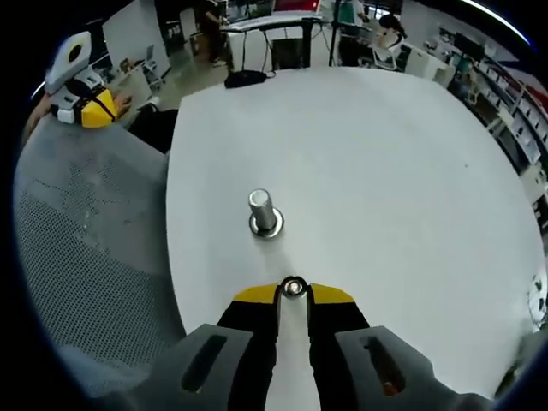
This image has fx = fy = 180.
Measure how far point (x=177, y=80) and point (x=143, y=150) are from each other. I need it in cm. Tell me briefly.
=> 378 cm or so.
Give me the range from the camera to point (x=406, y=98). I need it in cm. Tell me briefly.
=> Somewhere near 37 cm.
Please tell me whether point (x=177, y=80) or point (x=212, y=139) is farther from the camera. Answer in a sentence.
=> Point (x=177, y=80) sits farther back.
